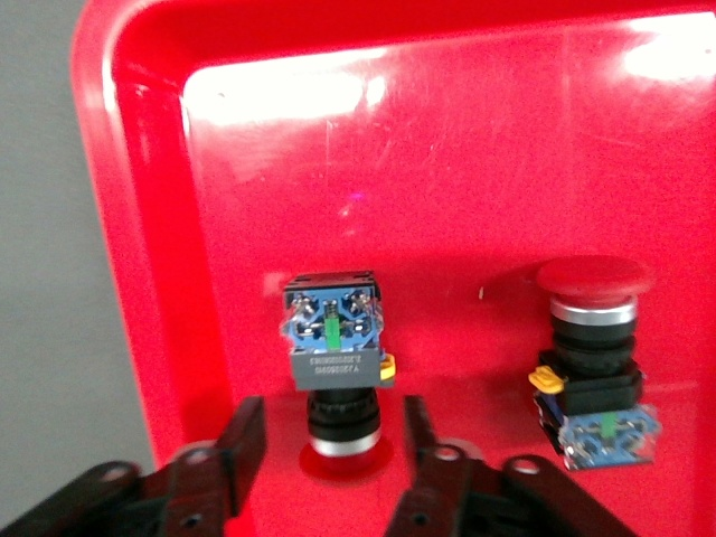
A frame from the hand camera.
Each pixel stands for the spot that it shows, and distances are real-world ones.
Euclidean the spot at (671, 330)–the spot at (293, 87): 18.2 centimetres
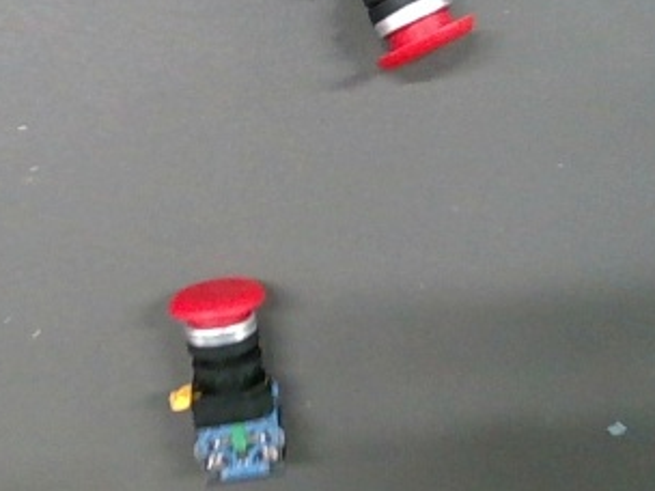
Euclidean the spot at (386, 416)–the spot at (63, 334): 14.3 centimetres
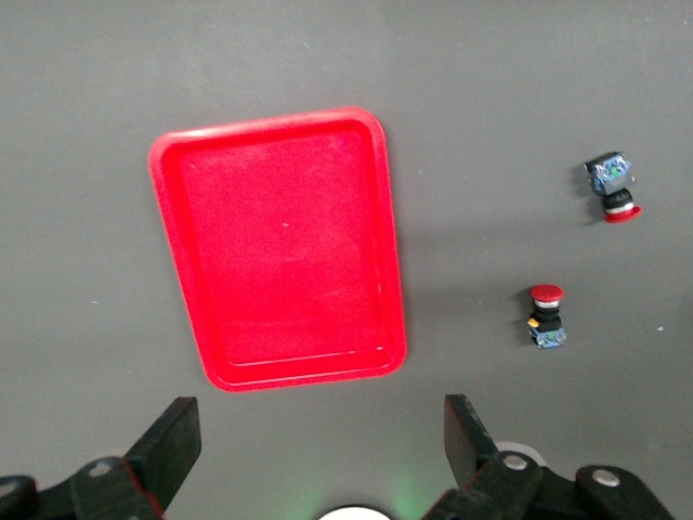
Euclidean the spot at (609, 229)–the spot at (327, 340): 38.5 centimetres
